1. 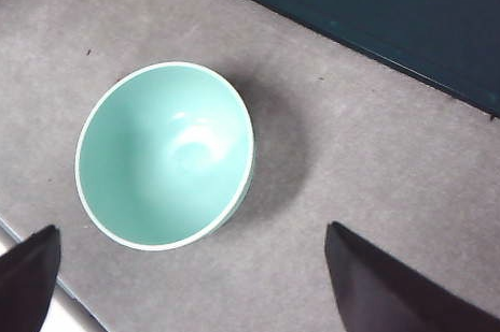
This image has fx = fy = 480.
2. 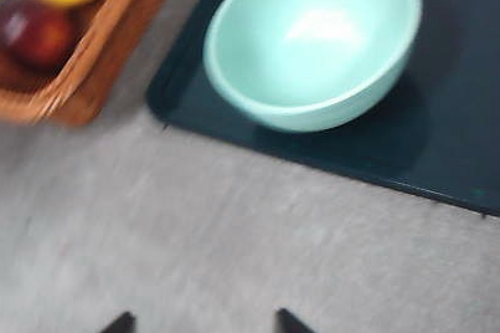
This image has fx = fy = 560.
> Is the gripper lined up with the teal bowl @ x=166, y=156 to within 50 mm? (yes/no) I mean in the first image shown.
no
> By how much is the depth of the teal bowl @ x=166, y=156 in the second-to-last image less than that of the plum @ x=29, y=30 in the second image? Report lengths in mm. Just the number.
65
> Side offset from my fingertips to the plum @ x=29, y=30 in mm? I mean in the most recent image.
left: 130
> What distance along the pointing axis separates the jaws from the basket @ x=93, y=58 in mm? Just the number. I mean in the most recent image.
287
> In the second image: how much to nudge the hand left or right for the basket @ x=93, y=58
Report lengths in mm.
left: 75
